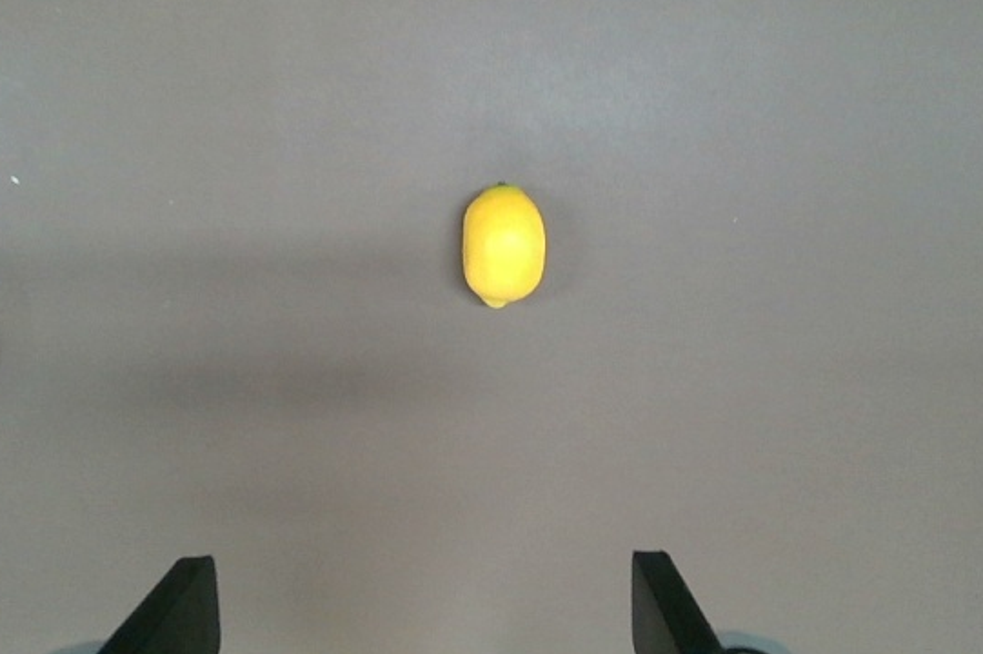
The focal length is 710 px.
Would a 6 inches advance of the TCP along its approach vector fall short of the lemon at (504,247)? yes
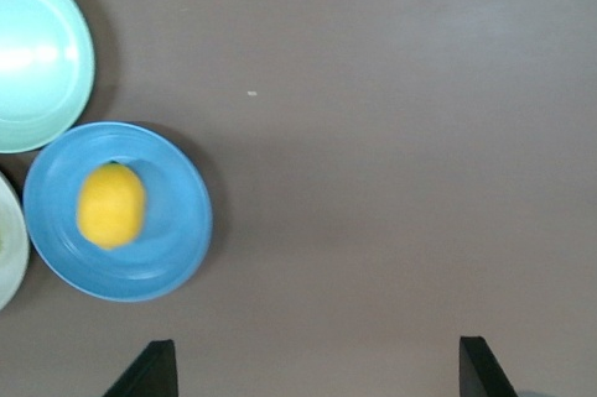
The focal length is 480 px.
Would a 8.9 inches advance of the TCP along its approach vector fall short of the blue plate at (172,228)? yes
